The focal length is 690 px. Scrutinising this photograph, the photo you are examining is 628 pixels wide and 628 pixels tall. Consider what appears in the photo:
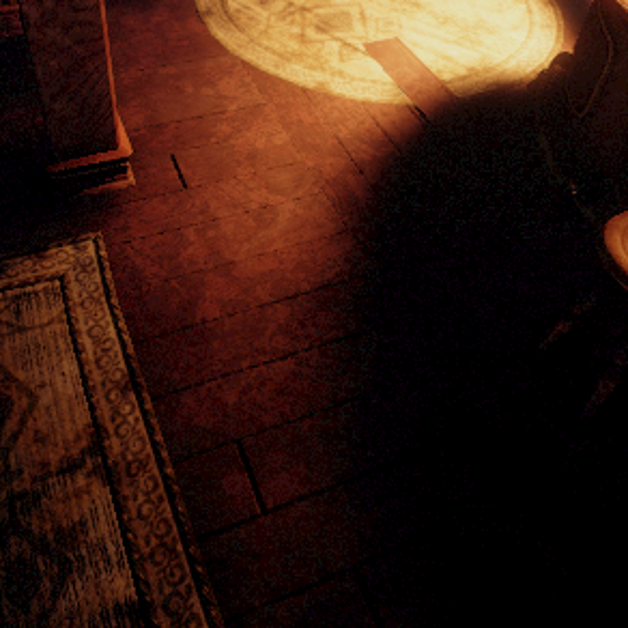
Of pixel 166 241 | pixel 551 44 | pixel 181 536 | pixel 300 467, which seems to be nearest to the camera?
pixel 181 536

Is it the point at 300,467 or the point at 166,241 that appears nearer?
the point at 300,467

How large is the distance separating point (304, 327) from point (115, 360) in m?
0.73

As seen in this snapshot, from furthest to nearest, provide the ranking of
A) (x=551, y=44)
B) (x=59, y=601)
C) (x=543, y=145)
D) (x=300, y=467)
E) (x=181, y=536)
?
(x=551, y=44) > (x=543, y=145) > (x=300, y=467) > (x=181, y=536) > (x=59, y=601)

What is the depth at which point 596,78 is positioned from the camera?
2.98 meters

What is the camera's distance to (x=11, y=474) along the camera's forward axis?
2.26 meters

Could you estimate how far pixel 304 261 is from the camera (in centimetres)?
295

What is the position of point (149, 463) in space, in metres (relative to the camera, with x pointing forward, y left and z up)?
(2.36, 0.55, -0.47)

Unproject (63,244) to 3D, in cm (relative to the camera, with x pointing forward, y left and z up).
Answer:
(284, 107, 30)

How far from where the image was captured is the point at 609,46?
286 cm

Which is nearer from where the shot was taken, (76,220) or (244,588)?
(244,588)

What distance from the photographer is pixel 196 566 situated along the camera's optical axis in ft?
7.25

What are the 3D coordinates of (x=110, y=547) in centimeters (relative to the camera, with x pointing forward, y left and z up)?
(219, 62, -67)

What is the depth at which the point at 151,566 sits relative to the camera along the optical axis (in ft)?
7.15

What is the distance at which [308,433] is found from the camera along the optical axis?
2.52 metres

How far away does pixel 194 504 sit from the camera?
2.33 m

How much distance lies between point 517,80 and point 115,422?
2.90 meters

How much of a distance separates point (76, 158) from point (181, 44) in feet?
4.37

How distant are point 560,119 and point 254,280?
5.98 feet

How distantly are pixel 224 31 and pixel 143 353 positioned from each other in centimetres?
226

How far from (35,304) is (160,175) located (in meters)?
0.88

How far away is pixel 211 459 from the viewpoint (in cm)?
242

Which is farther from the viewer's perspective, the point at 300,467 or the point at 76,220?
the point at 76,220
